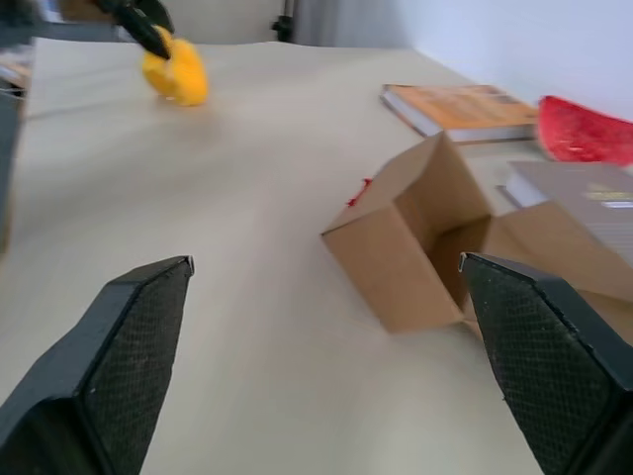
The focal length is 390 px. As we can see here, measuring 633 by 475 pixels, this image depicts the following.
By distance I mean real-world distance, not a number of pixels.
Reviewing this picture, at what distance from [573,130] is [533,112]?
0.096 meters

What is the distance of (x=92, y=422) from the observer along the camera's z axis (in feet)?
0.186

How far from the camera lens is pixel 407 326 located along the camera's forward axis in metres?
0.243

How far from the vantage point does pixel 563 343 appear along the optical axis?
0.065 metres

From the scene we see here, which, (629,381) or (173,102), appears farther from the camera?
(173,102)

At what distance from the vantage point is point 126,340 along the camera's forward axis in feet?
0.216

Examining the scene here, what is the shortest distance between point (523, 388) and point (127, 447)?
0.073 m

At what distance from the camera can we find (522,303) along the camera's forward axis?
7.6 cm

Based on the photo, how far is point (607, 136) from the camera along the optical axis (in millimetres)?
526

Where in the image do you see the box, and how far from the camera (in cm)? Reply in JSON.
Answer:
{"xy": [406, 248], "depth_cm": 21.4}

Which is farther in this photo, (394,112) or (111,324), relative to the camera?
(394,112)

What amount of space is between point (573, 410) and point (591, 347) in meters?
0.011

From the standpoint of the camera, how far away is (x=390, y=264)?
22.9 centimetres

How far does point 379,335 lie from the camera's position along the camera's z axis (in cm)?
26.4

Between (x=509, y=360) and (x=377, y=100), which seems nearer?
(x=509, y=360)

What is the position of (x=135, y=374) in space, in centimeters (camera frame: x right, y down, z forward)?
(-3.1, 2.4, 6.8)

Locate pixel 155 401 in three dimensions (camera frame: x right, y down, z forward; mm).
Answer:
(-31, 33, 77)

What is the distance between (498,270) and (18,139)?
487mm
